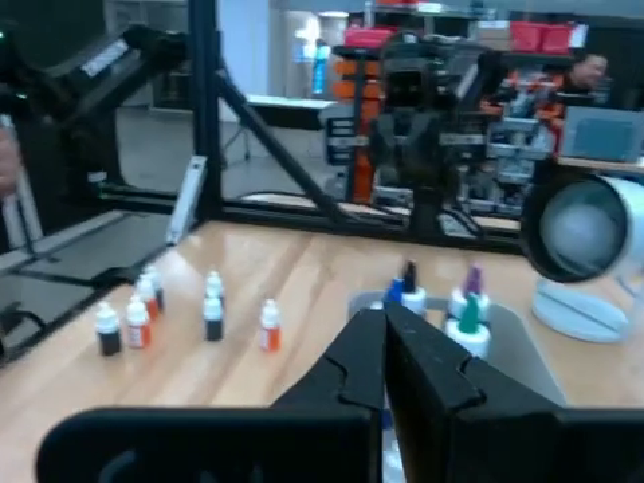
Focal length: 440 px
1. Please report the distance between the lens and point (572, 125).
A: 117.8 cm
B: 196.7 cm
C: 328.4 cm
B
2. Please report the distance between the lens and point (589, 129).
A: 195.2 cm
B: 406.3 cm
A
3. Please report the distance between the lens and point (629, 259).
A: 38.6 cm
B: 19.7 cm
A
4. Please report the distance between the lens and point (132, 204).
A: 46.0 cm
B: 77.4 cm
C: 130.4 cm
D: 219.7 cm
B
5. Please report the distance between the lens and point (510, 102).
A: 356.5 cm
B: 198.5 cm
B
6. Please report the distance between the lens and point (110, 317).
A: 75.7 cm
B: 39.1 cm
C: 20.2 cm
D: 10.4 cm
B
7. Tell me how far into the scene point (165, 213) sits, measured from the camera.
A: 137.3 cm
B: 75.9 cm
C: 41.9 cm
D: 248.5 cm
B
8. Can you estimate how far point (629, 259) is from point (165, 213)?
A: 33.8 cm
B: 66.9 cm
B
